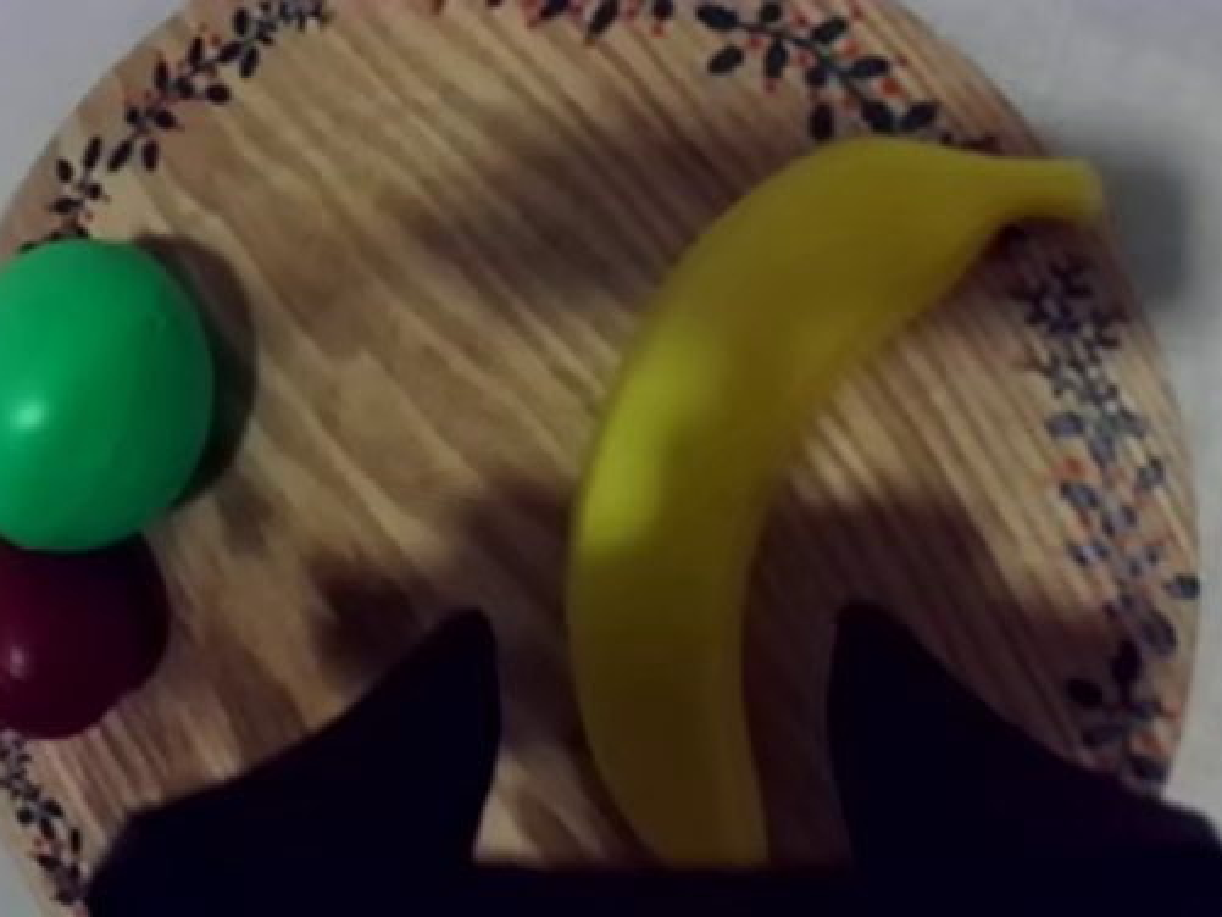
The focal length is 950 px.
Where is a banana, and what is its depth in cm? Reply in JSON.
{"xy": [762, 367], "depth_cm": 14.5}
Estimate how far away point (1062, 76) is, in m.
0.175
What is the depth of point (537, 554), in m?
0.184
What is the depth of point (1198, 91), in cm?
17.2
